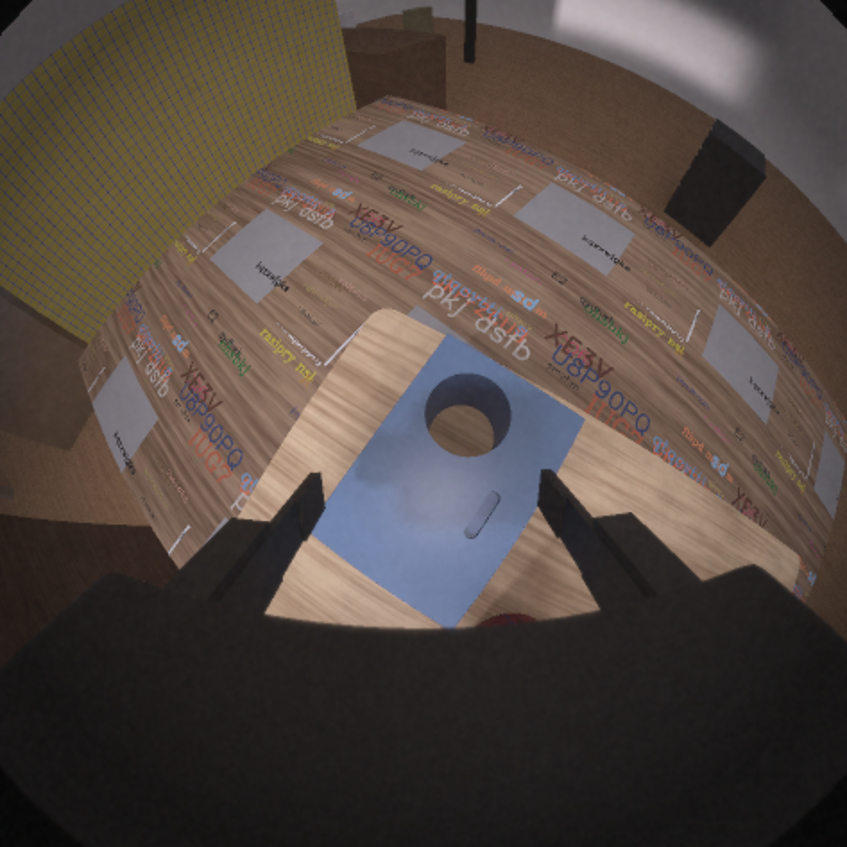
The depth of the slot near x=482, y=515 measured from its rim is 0.5 centimetres.
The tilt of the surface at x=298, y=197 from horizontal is 0°.
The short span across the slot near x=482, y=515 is 0.7 centimetres.
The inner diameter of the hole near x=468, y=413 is 4.4 centimetres.
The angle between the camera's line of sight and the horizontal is 76°.
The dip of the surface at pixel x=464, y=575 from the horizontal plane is 0°.
